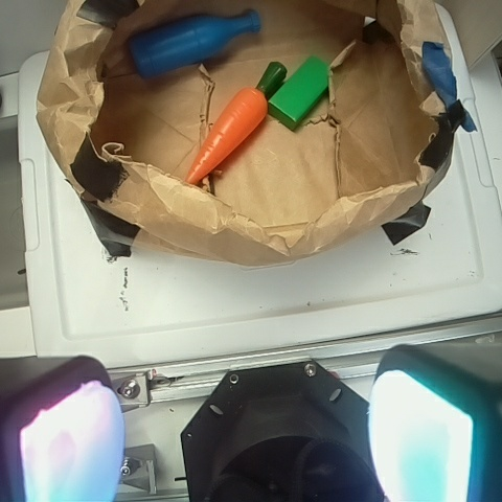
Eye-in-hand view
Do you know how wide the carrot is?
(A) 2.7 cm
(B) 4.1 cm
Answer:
A
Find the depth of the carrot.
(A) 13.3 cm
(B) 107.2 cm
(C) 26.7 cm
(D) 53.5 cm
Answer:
C
